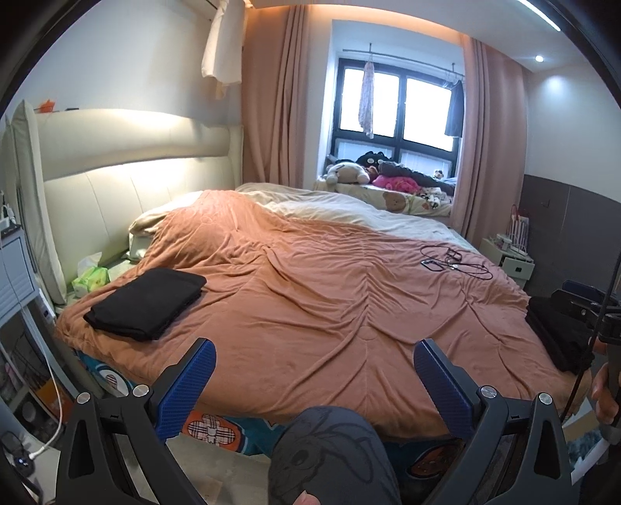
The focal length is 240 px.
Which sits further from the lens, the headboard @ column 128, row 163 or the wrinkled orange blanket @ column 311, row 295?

headboard

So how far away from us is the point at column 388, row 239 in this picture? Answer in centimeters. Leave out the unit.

115.8

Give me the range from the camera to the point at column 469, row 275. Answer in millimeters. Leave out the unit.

832

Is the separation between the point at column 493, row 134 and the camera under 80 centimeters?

no

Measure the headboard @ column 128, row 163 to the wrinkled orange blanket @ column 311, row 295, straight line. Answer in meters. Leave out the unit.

0.991

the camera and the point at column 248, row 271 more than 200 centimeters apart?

no

